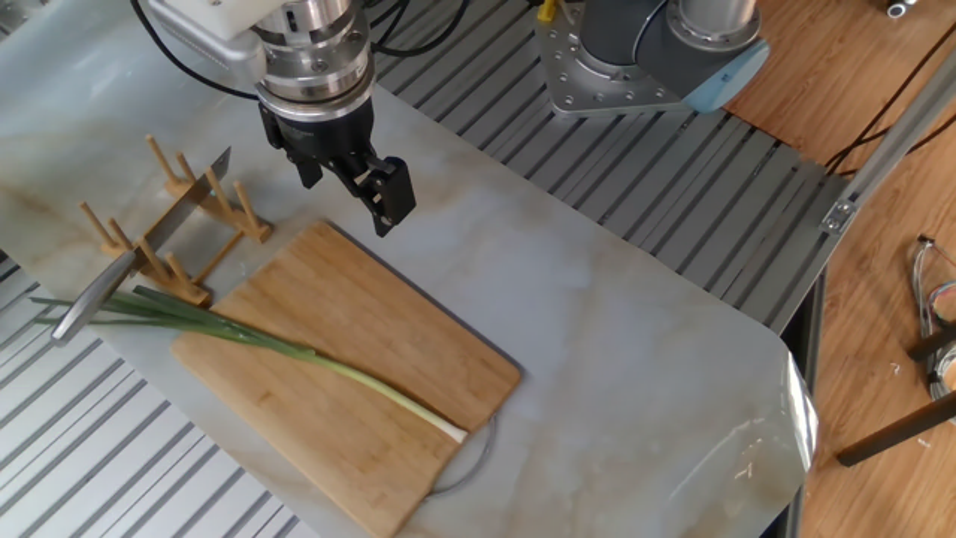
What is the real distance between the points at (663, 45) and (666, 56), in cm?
1.4
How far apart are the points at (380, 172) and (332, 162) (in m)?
0.047
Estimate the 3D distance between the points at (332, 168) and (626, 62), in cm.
57.9
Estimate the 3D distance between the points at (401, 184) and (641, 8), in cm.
51.4
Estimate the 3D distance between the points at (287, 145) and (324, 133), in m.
0.125
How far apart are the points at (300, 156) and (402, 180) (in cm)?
10.1
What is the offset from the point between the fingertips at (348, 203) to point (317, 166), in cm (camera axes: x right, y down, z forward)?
-3.0, -3.5, 0.2
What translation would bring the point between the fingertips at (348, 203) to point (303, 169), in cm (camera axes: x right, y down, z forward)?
-3.9, -3.0, -1.3
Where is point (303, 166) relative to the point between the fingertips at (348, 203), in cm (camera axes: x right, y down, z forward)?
-3.8, -3.3, -1.5
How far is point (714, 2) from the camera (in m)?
0.778
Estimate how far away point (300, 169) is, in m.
0.632
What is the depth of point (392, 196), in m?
0.556
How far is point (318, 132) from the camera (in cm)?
51.0
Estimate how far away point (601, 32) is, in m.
0.958
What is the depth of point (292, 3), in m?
0.420
